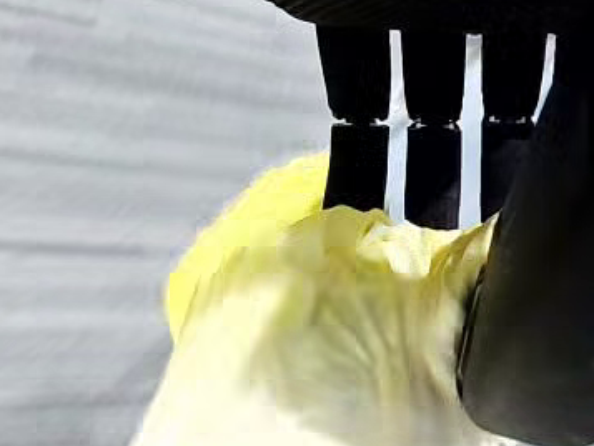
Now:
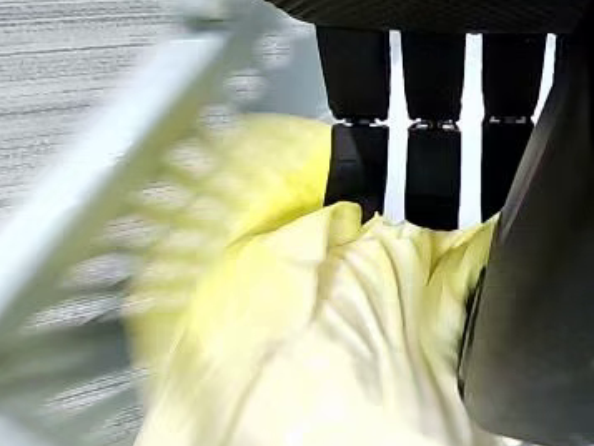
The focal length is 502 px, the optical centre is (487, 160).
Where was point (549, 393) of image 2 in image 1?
on the gripper
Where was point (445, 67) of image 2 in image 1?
on the gripper
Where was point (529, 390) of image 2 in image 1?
on the gripper
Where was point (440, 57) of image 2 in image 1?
on the gripper
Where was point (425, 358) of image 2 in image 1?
moved
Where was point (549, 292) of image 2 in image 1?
on the gripper
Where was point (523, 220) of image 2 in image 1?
on the gripper
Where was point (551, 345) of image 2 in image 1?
on the gripper
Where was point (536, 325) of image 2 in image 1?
on the gripper
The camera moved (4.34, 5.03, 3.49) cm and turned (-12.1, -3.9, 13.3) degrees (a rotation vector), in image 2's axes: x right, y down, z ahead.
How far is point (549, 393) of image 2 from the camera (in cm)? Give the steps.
In image 1: it moves with the camera, so can't triangulate
Depth by eye ~ 7.3 cm
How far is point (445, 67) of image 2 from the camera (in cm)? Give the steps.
In image 1: it moves with the camera, so can't triangulate
Depth by eye ~ 12.5 cm
